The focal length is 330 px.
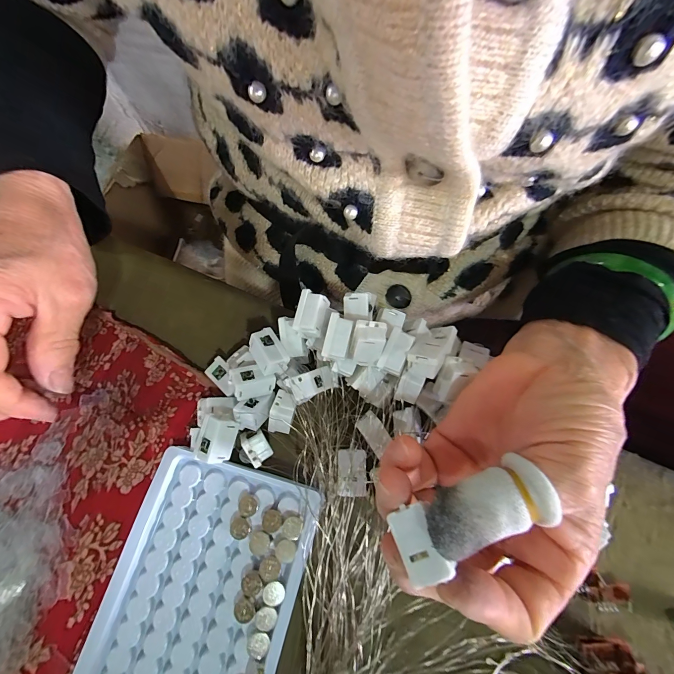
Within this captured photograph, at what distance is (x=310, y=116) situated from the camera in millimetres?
150

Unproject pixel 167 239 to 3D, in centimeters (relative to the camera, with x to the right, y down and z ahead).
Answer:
(-49.2, -28.2, 94.3)

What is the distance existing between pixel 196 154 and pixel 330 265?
79.1 cm

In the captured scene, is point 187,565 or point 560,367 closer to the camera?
point 560,367

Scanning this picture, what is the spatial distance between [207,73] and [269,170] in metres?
0.065

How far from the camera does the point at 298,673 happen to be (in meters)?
0.181

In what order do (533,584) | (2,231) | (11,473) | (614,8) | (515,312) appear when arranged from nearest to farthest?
(614,8), (533,584), (2,231), (11,473), (515,312)

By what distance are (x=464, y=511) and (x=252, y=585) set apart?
0.129 meters

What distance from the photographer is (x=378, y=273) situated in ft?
0.846

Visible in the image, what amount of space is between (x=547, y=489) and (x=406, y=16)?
0.150 metres

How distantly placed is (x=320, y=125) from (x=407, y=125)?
52mm

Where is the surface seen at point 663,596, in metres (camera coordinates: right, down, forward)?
(0.190, 0.151, 0.189)

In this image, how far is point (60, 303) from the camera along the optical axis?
17.7cm

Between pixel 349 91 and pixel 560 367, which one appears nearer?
pixel 349 91

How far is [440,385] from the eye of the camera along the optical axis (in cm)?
19.2

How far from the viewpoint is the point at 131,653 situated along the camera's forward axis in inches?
6.74

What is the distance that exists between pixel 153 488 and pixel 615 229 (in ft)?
1.086

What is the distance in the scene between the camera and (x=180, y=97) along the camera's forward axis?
1071 mm

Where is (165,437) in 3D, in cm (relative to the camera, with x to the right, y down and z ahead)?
(-10.7, 6.2, 20.2)

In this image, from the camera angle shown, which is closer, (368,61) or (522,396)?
(368,61)

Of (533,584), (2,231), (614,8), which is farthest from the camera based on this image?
(2,231)

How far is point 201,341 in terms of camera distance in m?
0.234

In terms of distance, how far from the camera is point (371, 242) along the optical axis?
7.63 inches
